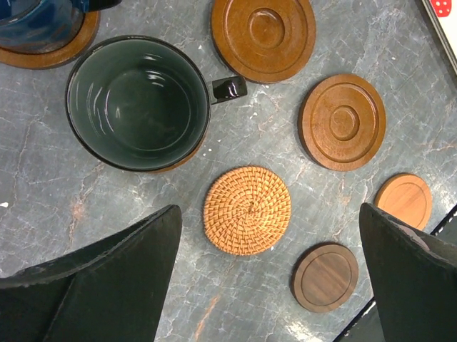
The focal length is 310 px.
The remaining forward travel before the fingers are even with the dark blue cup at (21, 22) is 10.6 centimeters.
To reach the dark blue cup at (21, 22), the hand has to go left.
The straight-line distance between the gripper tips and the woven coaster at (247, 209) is 18.6 centimeters.
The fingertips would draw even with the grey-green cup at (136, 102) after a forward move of 14.6 centimeters.
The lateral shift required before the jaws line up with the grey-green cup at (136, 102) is 12.1 centimeters to the left.
